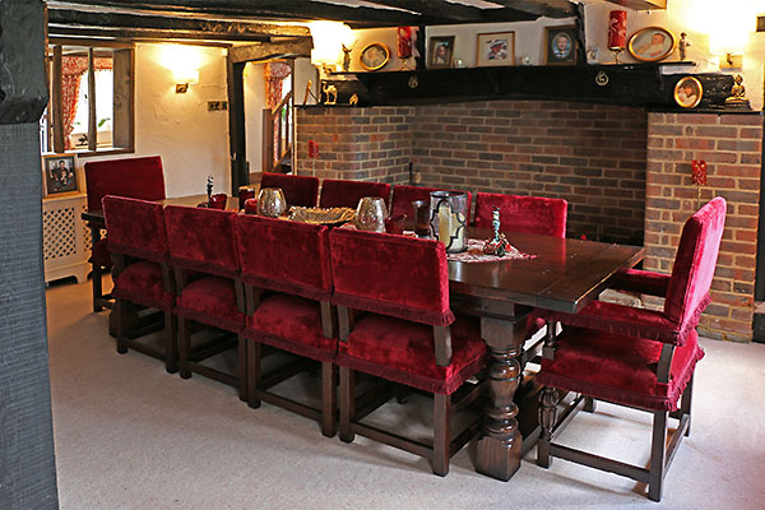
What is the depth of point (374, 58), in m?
5.750
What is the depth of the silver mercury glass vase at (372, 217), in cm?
349.6
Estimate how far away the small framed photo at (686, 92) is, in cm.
443.0
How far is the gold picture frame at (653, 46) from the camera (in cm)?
456.2
